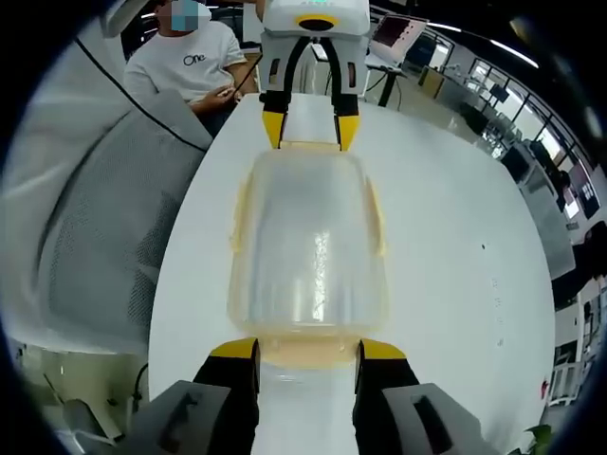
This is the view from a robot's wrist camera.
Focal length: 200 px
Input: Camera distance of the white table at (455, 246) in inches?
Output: The camera is 11.6 in from the white table at (455, 246).
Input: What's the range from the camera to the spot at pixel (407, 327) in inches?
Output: Estimated at 9.0 in.
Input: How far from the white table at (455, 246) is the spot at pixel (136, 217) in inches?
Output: Roughly 21.5 in in a straight line.
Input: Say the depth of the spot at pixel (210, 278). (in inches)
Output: Looks like 9.4 in.
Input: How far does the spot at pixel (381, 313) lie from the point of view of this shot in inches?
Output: Maybe 9.0 in.
